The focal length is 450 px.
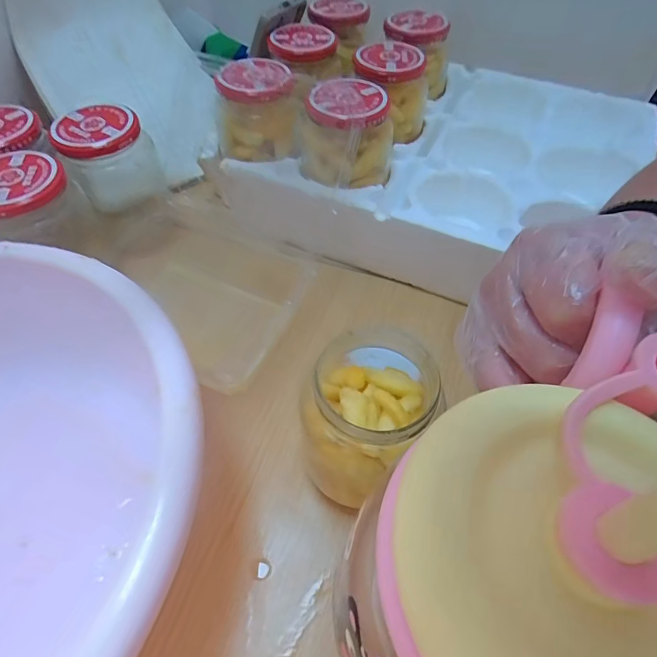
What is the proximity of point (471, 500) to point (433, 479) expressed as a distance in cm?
1.0

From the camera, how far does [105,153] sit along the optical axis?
14.59 inches

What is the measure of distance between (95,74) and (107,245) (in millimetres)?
196

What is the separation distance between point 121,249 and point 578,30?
2.271 ft

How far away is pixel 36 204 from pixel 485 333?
32.8 centimetres

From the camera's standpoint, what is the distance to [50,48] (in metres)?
0.45

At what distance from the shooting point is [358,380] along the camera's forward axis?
0.904 ft

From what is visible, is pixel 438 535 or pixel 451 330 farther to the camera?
pixel 451 330

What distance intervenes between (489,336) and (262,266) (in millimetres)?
271

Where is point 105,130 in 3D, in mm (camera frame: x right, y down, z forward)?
(-185, -164, 371)

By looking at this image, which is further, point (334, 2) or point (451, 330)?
point (334, 2)

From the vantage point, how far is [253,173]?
412 millimetres

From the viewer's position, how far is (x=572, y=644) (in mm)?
92

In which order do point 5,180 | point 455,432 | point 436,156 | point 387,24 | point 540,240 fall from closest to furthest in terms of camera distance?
point 455,432 < point 540,240 < point 5,180 < point 436,156 < point 387,24

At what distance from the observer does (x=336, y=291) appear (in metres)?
0.41

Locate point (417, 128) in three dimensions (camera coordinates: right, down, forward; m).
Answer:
(0.096, -0.217, 0.482)

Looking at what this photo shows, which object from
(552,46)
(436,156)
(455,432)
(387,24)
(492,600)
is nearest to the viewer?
(492,600)

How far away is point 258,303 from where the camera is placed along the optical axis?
421 millimetres

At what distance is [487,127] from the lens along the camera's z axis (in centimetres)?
49.5

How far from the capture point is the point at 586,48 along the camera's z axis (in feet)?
2.27

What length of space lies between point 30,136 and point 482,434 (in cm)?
43.7

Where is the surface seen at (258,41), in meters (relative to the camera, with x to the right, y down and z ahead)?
(-0.075, -0.309, 0.479)

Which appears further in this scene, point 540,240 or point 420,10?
point 420,10
